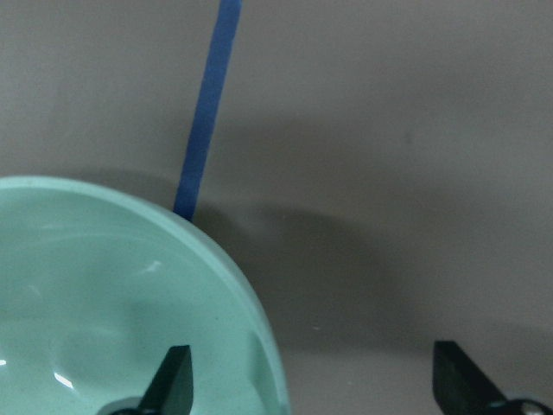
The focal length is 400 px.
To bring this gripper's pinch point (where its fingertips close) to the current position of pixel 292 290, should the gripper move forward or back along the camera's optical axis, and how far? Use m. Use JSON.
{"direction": "forward", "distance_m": 0.020}

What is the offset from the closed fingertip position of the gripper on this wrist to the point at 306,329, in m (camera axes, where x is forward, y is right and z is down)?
(0.022, 0.000, -0.002)

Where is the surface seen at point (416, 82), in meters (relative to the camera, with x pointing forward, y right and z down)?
(0.169, 0.058, -0.053)

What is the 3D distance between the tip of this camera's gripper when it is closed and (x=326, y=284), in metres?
0.031

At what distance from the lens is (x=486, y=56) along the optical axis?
0.546ft

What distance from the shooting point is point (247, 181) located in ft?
0.578

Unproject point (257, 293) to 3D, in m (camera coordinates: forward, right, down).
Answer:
(0.181, -0.010, 0.039)

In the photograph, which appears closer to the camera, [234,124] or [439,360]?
[439,360]

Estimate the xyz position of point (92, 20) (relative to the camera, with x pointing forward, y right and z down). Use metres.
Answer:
(0.171, -0.081, -0.080)

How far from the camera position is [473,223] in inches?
6.86

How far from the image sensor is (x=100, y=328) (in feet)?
0.586

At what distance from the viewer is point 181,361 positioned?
132mm

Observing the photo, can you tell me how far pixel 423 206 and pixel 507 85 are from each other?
0.061m

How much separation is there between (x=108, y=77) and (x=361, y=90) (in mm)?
110

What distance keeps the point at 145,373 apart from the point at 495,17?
215 mm

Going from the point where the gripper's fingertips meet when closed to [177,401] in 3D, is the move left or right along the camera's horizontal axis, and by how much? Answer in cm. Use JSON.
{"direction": "left", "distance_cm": 4.4}

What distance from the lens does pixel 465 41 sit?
0.166m

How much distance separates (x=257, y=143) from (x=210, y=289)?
6.7 cm

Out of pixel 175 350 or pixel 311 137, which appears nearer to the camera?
pixel 175 350

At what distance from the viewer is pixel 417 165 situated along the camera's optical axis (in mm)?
173

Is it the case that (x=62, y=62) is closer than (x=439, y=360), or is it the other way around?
(x=439, y=360)

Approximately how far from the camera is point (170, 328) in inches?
7.01

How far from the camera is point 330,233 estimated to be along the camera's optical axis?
0.177 meters

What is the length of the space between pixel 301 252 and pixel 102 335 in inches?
3.81

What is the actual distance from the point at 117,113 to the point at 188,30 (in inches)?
1.86
